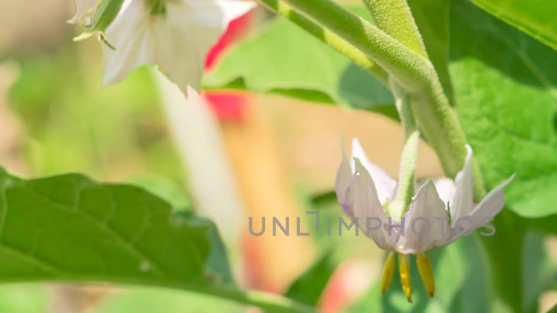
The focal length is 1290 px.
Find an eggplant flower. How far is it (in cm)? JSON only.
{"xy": [418, 218], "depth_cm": 30.0}
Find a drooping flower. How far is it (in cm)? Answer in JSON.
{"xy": [155, 23], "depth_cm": 32.5}
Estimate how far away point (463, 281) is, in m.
0.440
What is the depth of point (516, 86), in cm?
34.4
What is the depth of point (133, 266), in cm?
36.2
